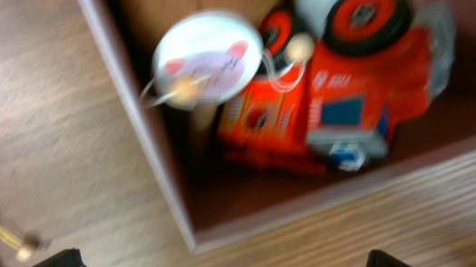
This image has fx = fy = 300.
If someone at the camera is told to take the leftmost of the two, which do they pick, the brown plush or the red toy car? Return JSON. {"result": "the brown plush"}
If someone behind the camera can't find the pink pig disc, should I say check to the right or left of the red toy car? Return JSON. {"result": "left"}
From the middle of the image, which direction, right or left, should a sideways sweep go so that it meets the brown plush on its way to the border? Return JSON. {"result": "left"}
